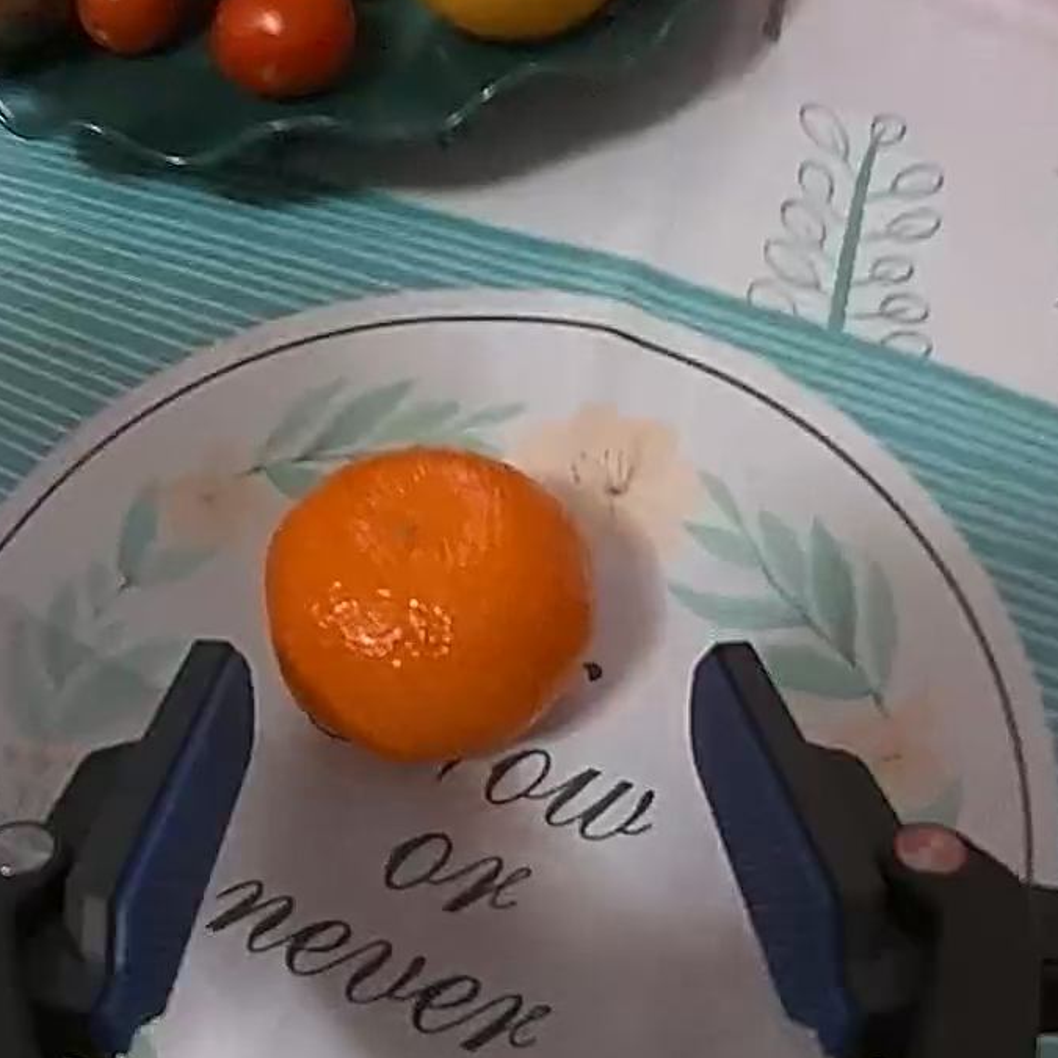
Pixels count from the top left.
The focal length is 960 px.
the orange @ <428, 580> / the dark green plate @ <419, 79> distance (cm):
14
the orange @ <428, 580> span across (cm):
4
depth to the dark green plate (cm):
21
